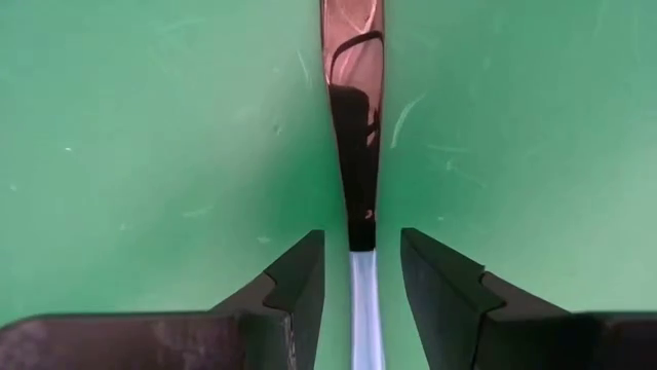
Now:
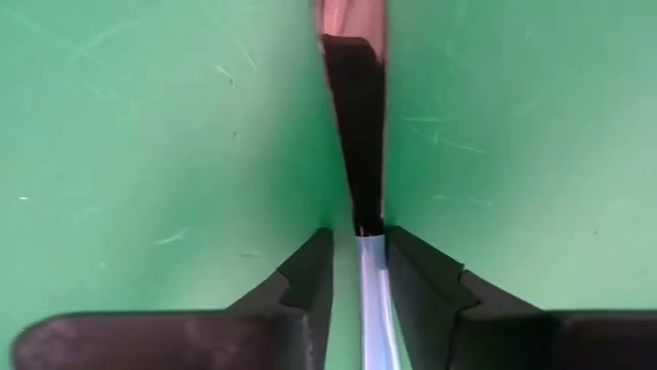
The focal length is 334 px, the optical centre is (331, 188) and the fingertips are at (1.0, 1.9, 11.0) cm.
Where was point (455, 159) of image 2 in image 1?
[460, 184]
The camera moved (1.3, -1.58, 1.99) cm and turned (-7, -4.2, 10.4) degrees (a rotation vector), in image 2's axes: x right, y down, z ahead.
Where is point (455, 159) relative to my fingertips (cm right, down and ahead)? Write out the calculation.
Same point in image 1: (460, 184)
Lens distortion: small
Without the rotation = (460, 184) rotated by (7, 4.2, -10.4) degrees = (484, 116)
Shift in y = 116 - 159 = -43 px
Pixels from centre = 116 - 188 = -72 px
Depth = (focal length × move down - pixels from centre × move ahead) / shift = (334 × (-1.58) - (-72) × 1.99) / (-43) = (-527.72 - (-143.28)) / (-43) = -384.44 / (-43) = 8.9 cm
Right of the camera = (x - centre x) × depth / focal length = (455 - 331) × 8.9 / 334 = 3.3 cm
Down from the camera = (y - centre y) × depth / focal length = (159 - 188) × 8.9 / 334 = -0.8 cm
Offset = (right, down, depth) - fingertips = (3.3, -0.8, 8.9) - (1.0, 1.9, 11.0) = (2.3, -2.7, -2.1) cm
Would the fingertips close on that exact spot? no
